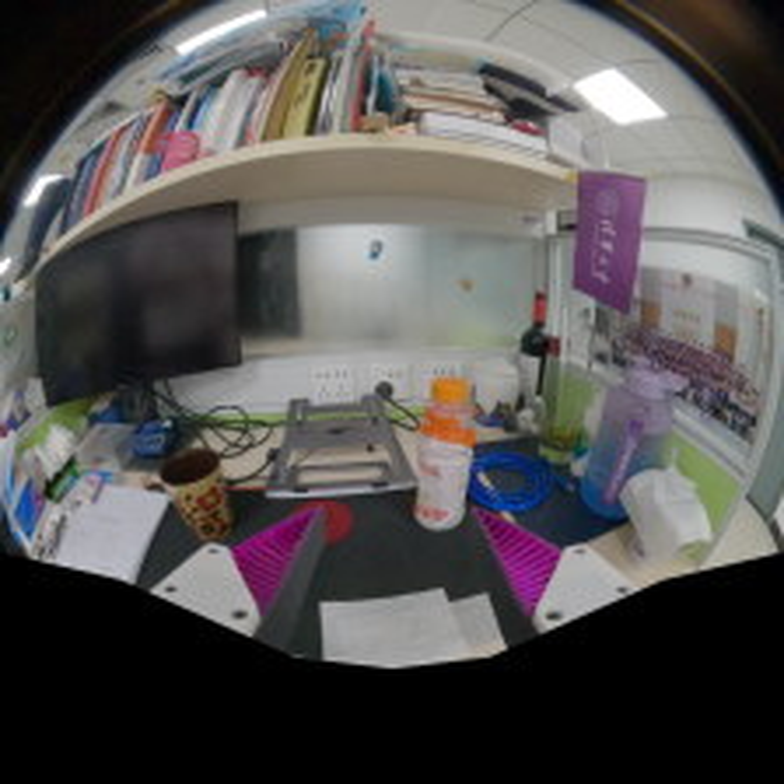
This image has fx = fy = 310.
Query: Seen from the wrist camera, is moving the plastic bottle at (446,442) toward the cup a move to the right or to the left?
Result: Left
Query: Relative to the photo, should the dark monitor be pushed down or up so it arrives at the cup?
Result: Down
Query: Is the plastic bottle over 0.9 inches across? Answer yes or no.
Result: Yes
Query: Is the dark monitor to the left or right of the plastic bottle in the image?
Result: Left
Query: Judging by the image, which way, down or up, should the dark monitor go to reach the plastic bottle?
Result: Down
